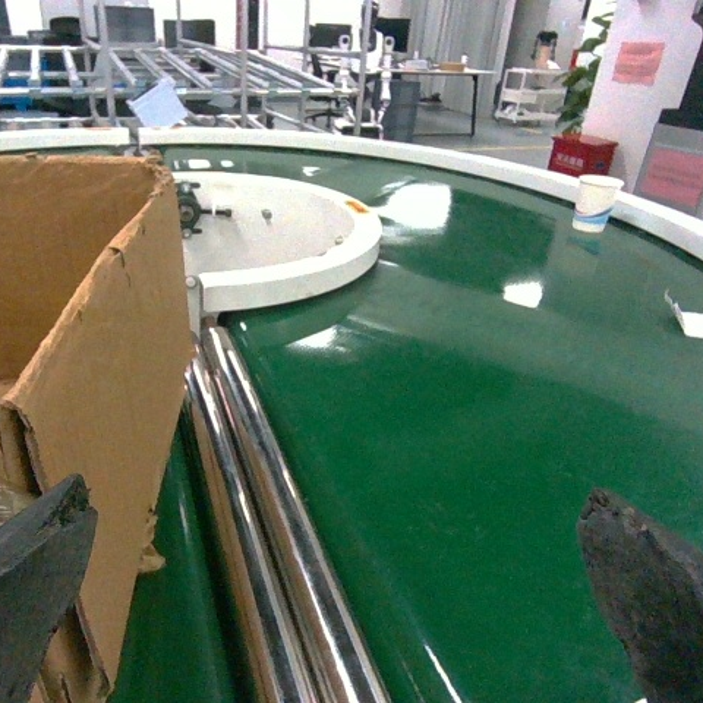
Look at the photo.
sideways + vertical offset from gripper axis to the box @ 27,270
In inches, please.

left 8.5, down 3.8

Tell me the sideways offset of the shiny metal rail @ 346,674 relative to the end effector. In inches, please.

right 0.9

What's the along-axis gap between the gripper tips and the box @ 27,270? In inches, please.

14.1

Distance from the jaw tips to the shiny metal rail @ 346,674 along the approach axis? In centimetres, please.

10.6

